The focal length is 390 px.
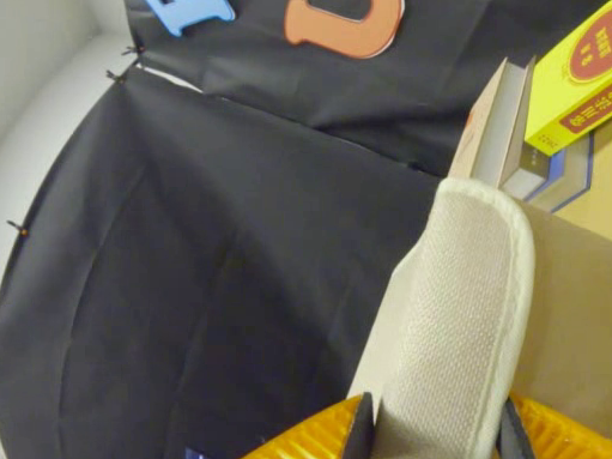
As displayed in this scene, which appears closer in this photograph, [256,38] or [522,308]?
[522,308]

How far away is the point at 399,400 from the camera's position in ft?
0.381

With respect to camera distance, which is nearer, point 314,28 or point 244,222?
point 314,28

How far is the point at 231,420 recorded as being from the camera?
1.028 metres

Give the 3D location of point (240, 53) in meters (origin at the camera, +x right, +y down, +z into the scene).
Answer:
(-0.273, -0.653, 1.166)

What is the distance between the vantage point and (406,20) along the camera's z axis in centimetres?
72.1

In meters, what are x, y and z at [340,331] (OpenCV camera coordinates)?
(0.087, 0.335, 1.088)

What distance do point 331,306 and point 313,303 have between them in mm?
54

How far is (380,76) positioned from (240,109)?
23.88 inches

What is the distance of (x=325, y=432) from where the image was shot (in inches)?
4.26

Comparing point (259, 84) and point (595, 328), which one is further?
point (259, 84)

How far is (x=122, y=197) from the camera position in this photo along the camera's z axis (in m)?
1.325

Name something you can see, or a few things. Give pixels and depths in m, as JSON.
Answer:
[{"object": "tan flat panel", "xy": [611, 340], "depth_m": 0.128}, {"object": "beige slipper", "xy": [443, 352], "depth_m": 0.117}]

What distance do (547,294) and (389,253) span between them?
0.964m

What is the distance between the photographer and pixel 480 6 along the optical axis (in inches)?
22.75

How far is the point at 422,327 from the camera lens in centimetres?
12.4

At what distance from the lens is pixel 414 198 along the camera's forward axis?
3.549 ft

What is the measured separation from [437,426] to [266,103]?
4.308ft
